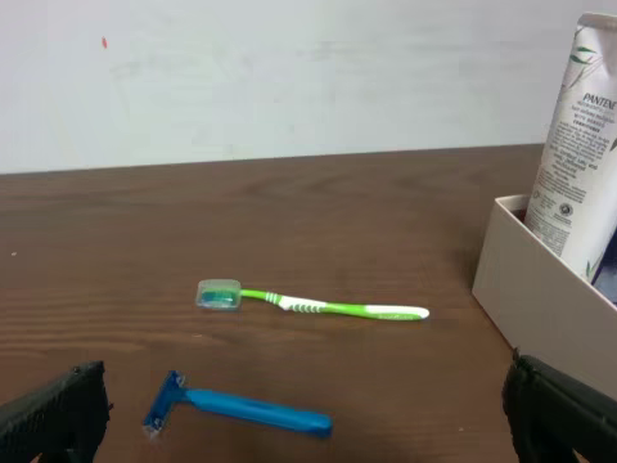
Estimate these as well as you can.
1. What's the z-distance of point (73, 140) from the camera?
Close to 55.9cm.
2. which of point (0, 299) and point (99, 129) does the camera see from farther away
My answer is point (99, 129).
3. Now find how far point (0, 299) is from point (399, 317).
Looks like 34.6cm.
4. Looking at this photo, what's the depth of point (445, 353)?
I'd estimate 30.7cm.
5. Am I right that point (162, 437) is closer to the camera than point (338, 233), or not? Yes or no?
Yes
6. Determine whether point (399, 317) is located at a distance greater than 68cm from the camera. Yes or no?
No
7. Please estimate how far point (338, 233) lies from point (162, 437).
The distance is about 25.4cm.
